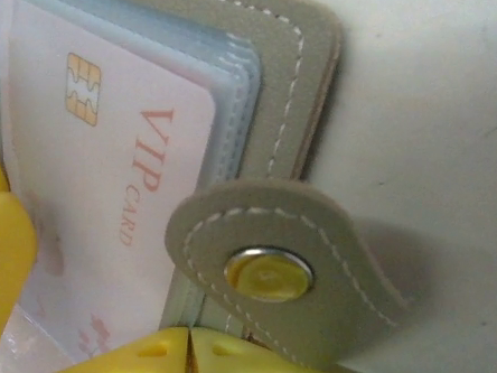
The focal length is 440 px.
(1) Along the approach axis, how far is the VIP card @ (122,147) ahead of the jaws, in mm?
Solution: 5mm.
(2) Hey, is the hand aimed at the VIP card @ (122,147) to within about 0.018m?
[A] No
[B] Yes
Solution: A
